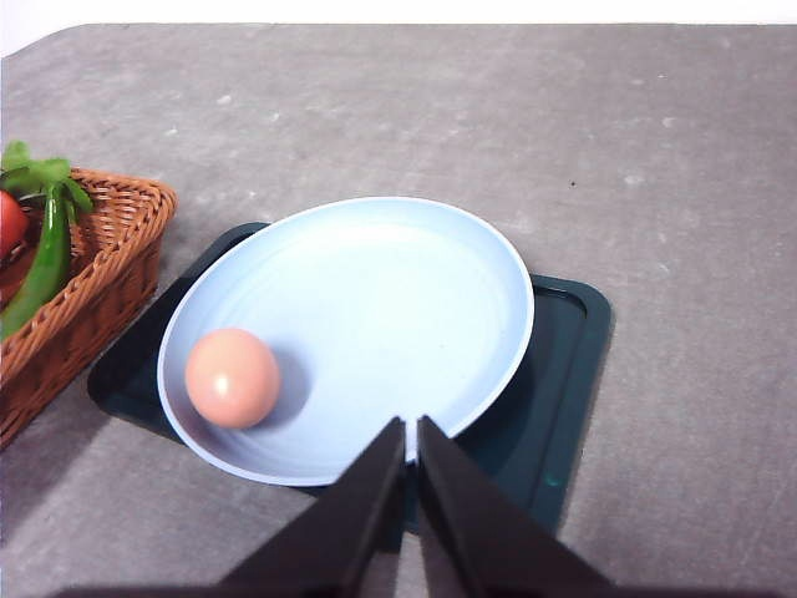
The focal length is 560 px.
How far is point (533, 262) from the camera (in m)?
0.349
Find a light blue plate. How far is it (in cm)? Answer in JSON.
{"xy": [387, 324], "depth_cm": 31.9}
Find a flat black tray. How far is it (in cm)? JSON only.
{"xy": [567, 375], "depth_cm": 28.2}
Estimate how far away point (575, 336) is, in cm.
29.8
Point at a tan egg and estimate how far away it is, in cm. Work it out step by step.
Position in the image: (233, 378)
Edge pixels: (232, 329), (232, 429)
Span in the image = 429 - 329 = 100 px
Actual span ~ 4.8 cm
Distance from the camera = focal length * actual span / span in the image = 560 * 4.8 / 100 = 26.9 cm
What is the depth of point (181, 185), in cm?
47.0
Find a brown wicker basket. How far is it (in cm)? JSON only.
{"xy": [101, 287], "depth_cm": 30.2}
